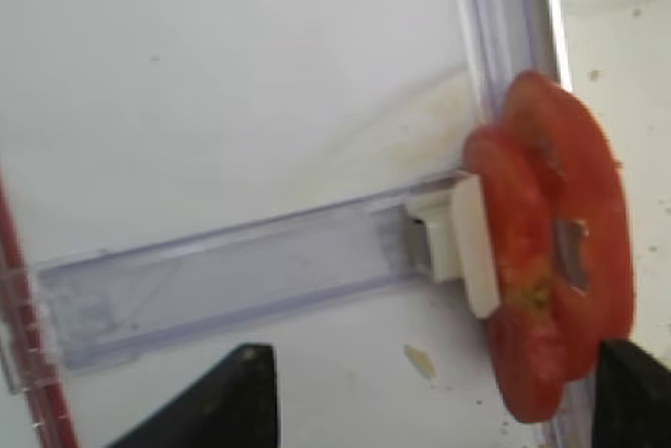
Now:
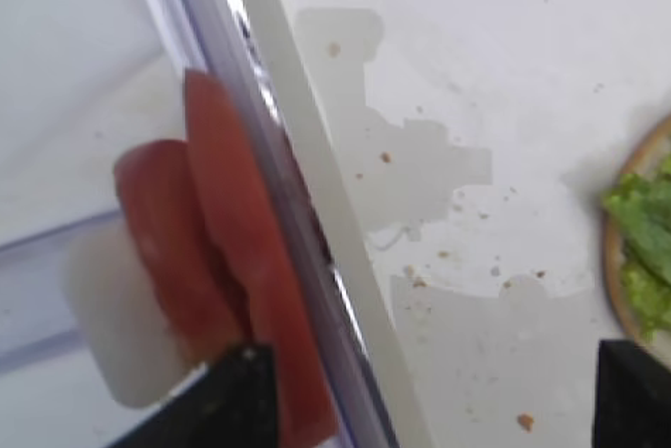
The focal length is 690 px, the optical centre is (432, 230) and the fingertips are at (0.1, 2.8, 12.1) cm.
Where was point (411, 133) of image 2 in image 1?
[642, 147]
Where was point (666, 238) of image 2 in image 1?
out of view
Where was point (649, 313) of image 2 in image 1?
out of view
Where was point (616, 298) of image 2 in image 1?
out of view
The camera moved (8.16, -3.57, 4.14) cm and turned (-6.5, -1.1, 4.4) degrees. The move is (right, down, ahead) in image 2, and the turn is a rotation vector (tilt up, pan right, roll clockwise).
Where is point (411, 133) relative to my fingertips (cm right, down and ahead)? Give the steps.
Same point in image 1: (642, 147)
Lens distortion: small
Corrected for the turn = (642, 147) rotated by (6.5, 1.1, -4.4) degrees = (651, 48)
Parallax in x = 651 - 411 = 240 px
Pixels from centre = 651 - 432 = 219 px
Depth = (focal length * move right - pixels from centre * move ahead) / parallax = (690 * 8.16 - 219 * 4.14) / 240 = (5630.4 - 906.66) / 240 = 4723.74 / 240 = 19.7 cm
Right of the camera = (x - centre x) * depth / focal length = (411 - 432) * 19.7 / 690 = -0.6 cm
Down from the camera = (y - centre y) * depth / focal length = (133 - 230) * 19.7 / 690 = -2.8 cm
From the fingertips = (right, down, depth) - fingertips = (-0.6, -2.8, 19.7) - (0.1, 2.8, 12.1) = (-0.7, -5.6, 7.6) cm
Would the fingertips close on that exact spot? no
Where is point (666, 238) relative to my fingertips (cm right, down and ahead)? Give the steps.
Same point in image 1: out of view, so can't triangulate
Depth ≈ 19.6 cm
Right of the camera = (x - centre x) * depth / focal length = (666 - 432) * 19.6 / 690 = 6.6 cm
Down from the camera = (y - centre y) * depth / focal length = (238 - 230) * 19.6 / 690 = 0.2 cm
From the fingertips = (right, down, depth) - fingertips = (6.6, 0.2, 19.6) - (0.1, 2.8, 12.1) = (6.5, -2.6, 7.5) cm
Would the fingertips close on that exact spot? no
